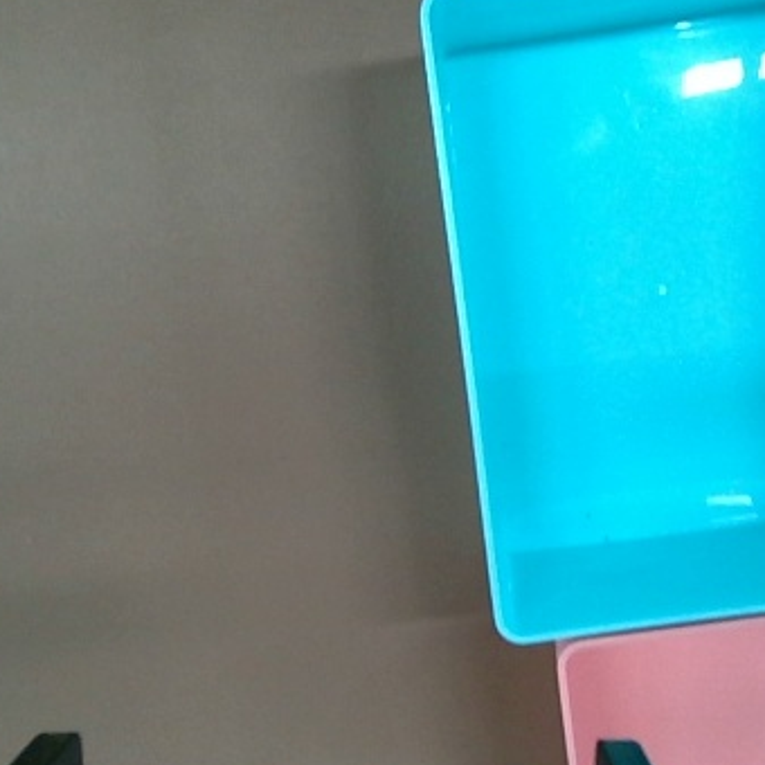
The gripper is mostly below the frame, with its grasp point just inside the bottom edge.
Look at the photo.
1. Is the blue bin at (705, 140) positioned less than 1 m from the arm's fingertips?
Yep.
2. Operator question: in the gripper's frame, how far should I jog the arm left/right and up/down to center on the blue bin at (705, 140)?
Right by 0.185 m, up by 0.191 m.
